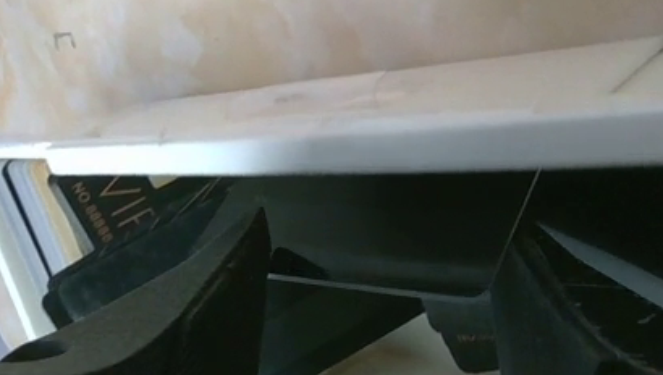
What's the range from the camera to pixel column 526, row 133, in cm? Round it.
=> 8cm
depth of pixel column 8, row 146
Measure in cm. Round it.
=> 20cm
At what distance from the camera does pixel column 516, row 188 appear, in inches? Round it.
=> 5in
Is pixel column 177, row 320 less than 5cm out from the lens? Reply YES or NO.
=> NO
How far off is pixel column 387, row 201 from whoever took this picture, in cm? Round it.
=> 13cm
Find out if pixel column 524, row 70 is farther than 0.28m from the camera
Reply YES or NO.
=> NO
